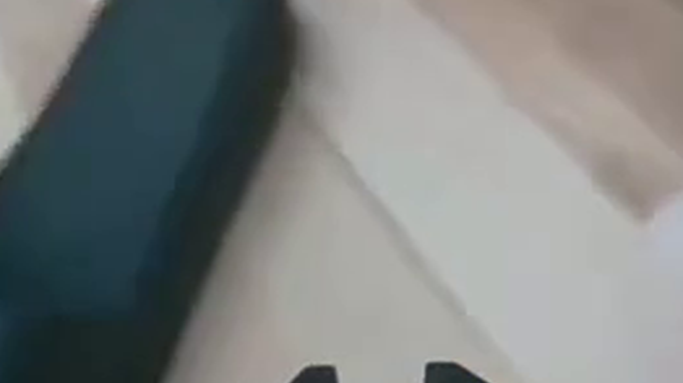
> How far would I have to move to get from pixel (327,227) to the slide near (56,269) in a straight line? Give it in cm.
8.1 centimeters.
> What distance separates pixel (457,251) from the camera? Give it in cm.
22.7 centimeters.
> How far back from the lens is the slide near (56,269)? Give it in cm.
24.5 centimeters.
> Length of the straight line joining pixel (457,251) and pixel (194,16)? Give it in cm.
10.6 centimeters.
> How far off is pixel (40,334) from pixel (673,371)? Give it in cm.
15.2 centimeters.
